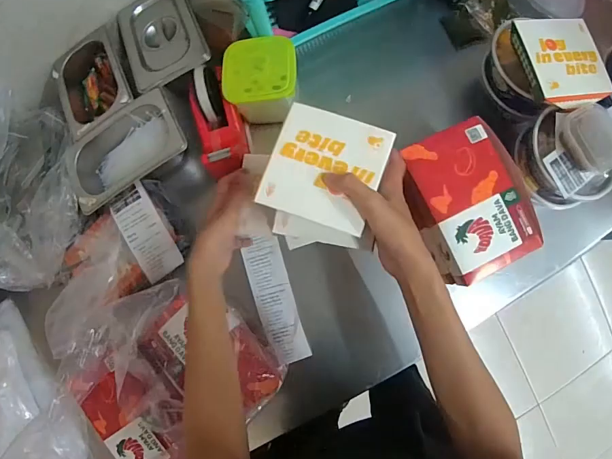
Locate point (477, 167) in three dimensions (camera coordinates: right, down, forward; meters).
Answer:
(0.197, -0.076, 0.456)

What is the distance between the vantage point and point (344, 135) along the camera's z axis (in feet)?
1.32

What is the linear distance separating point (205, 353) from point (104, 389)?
187 millimetres

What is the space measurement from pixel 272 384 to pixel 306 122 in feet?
1.06

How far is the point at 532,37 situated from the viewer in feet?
1.34

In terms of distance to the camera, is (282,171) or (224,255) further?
(224,255)

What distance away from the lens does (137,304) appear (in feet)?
1.53

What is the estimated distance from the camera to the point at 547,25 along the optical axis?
1.324 feet

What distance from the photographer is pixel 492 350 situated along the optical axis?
1.27m

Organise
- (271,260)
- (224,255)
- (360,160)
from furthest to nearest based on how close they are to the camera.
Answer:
(271,260)
(224,255)
(360,160)

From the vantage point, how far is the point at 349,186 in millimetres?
388

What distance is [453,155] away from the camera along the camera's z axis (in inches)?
18.03

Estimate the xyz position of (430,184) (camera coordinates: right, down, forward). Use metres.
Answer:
(0.140, -0.053, 0.461)

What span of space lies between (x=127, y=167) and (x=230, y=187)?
19.2 cm

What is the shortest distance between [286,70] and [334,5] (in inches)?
8.18

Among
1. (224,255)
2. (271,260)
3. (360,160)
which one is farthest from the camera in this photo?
(271,260)

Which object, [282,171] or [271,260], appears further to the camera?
[271,260]

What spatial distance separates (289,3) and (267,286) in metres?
0.45

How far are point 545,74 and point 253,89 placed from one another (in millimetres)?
352

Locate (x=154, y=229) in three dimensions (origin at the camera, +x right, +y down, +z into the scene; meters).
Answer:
(-0.198, -0.003, 0.526)

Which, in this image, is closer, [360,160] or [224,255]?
[360,160]

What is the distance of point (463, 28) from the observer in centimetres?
60.2

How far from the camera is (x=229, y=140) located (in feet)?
1.82
